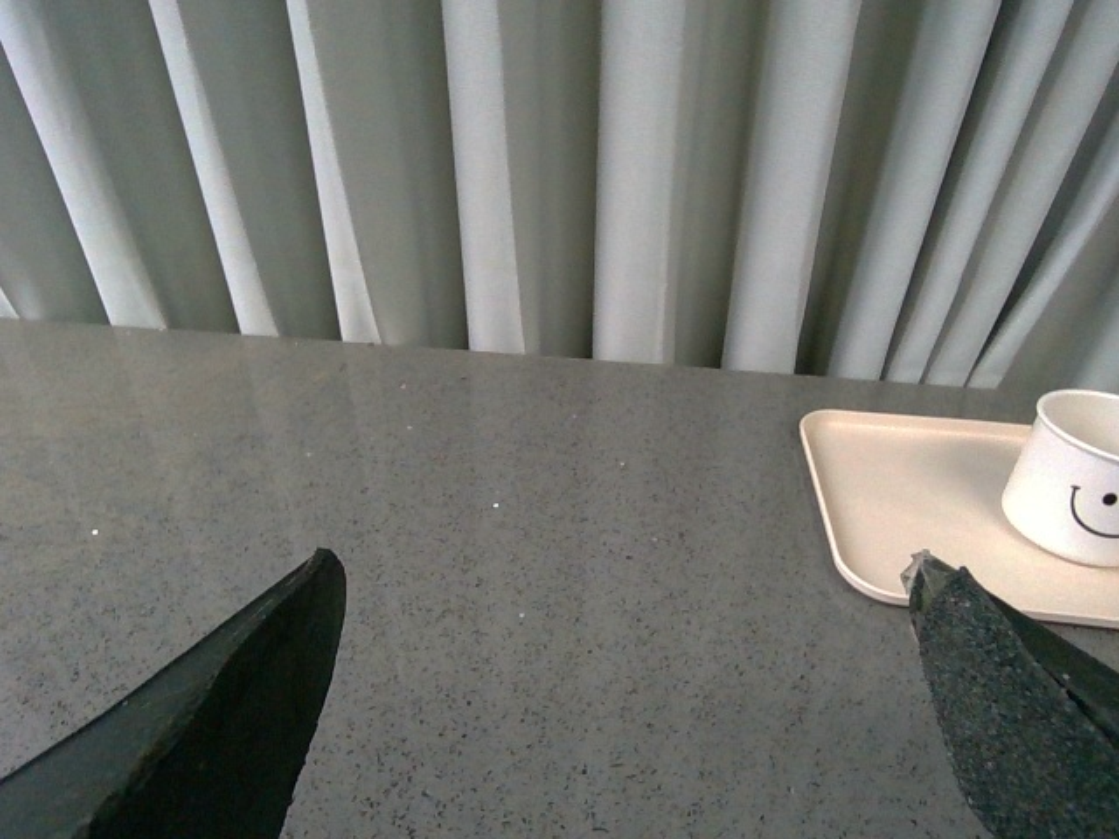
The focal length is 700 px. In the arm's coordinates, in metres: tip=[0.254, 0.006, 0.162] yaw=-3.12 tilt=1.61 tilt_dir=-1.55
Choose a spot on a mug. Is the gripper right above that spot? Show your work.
Mug: pixel (1070, 500)
Going straight down, the gripper lands: below the image
Gap right in the image ≈ 0.308 m
Gap up in the image ≈ 0.269 m
Image right, in the arm's axes = (cos(yaw), sin(yaw)) = (cos(-3.12), sin(-3.12)) = (-1.000, -0.022)
Image up, in the arm's axes = (-sin(yaw), cos(yaw)) = (0.022, -1.000)
Move = gap right × image right + gap up × image up = 0.308 × (-1.000, -0.022) + 0.269 × (0.022, -1.000) = (-0.302, -0.276) m
Goal = tip + move = (0.254, 0.006) + (-0.302, -0.276) = (-0.048, -0.270) m
Length of the move = √((-0.302)² + (-0.276)²) = 0.409 m
Lined up (within 0.02 m)? 0.409 ≥ 0.02, so no
